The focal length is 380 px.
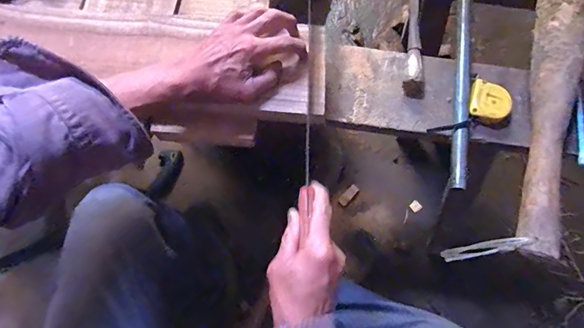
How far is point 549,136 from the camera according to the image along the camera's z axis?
0.492 meters

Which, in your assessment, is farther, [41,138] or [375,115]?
[375,115]

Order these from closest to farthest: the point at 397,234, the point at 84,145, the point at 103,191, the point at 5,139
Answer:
the point at 5,139 < the point at 84,145 < the point at 103,191 < the point at 397,234

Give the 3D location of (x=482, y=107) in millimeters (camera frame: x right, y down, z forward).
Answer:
(274, -82, 536)

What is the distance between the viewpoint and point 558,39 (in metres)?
0.520

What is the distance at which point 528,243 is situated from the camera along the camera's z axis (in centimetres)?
44.8

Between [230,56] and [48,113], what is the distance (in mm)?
201

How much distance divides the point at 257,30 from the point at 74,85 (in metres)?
0.213

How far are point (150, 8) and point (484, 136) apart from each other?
52.8 cm

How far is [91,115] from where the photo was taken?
1.149ft

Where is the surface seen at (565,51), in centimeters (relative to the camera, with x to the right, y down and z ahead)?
(37.8, -15.6, 50.8)

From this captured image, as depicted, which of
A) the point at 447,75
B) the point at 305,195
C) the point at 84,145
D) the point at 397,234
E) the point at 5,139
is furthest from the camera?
the point at 397,234

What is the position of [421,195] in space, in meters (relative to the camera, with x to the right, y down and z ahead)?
(0.343, 0.083, 0.997)

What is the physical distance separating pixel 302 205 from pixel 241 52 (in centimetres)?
19.5

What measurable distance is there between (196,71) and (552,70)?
0.478 meters

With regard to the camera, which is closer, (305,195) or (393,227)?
(305,195)

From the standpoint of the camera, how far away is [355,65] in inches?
22.70

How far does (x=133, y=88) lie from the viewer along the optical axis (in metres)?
0.396

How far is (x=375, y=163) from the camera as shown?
103.3 centimetres

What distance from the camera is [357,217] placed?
97.5cm

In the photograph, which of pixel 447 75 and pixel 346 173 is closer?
pixel 447 75

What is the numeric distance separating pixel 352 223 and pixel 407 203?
15.5 cm

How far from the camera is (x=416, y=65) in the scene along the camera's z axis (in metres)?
0.558
